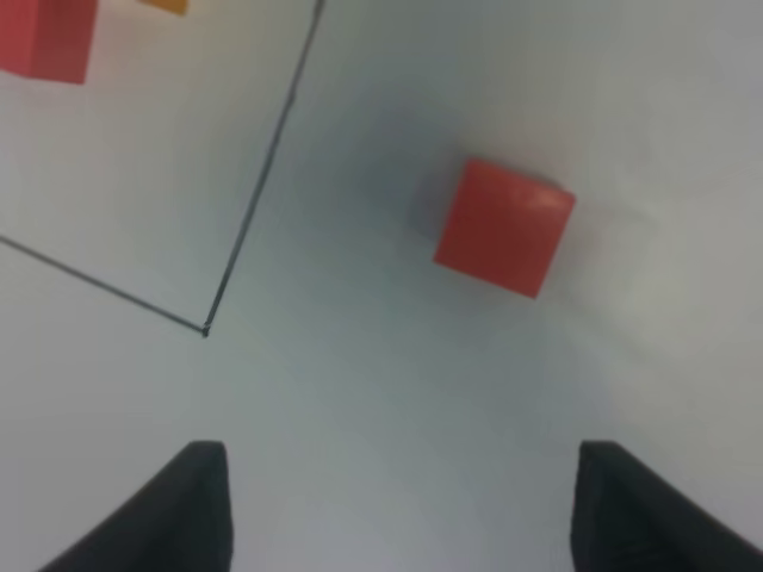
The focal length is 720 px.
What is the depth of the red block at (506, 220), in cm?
25.9
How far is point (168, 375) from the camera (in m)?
0.332
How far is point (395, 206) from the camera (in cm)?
29.5
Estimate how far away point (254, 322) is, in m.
0.318
